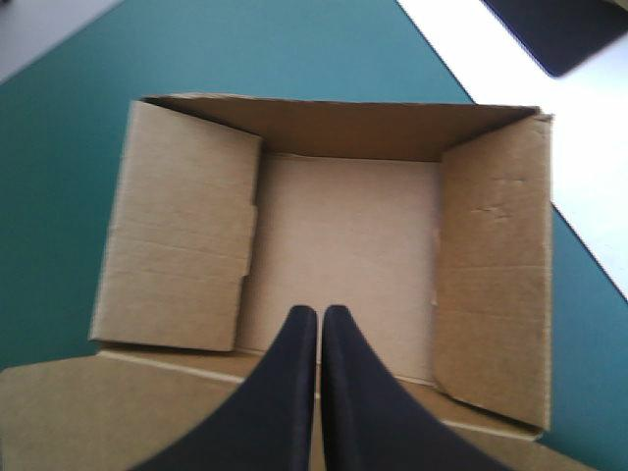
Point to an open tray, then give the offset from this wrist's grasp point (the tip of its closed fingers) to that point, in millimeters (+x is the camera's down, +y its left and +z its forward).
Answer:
(343,235), offset (-13, -24, 278)

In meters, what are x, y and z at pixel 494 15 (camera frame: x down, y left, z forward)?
(-0.169, -0.155, 0.418)

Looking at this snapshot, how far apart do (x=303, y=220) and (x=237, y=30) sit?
0.662 feet

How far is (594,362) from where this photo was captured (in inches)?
13.38

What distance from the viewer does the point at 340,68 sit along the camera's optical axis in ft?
1.427

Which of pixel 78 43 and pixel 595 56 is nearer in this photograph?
pixel 595 56

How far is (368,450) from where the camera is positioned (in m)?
0.063

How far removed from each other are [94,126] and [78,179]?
0.055 m

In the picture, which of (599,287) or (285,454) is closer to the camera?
(285,454)

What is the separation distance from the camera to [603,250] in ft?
1.168

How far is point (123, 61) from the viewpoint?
0.488 meters

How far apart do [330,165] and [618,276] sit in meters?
0.229

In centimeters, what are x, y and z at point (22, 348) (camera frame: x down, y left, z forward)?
(12.7, 27.2, 45.7)

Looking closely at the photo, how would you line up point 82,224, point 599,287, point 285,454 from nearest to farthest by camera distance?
point 285,454
point 599,287
point 82,224

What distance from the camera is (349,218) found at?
396mm

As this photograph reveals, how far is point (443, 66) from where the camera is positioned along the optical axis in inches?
16.38

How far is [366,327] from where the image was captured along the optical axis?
376 millimetres
